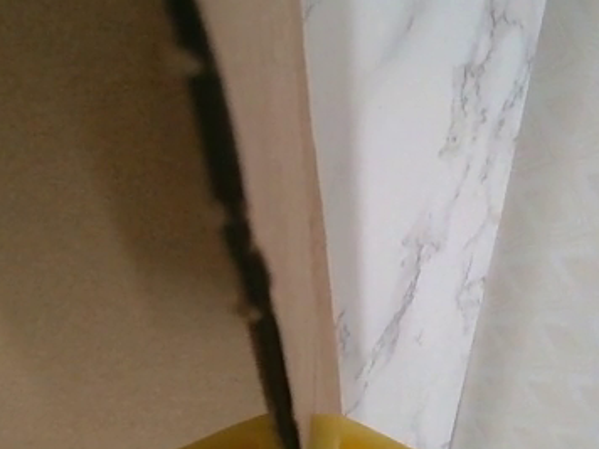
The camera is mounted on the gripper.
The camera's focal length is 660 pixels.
[request] What's the camera's distance to the spot at pixel (66,74)?
[reply] 159 mm
[request] What's the camera's distance to the spot at pixel (532,162)?
[reply] 378 mm
[request] What's the camera's distance to the spot at pixel (589,170)?
[reply] 357 mm
[request] What's the camera's distance to the spot at pixel (559,49)?
[reply] 331 mm
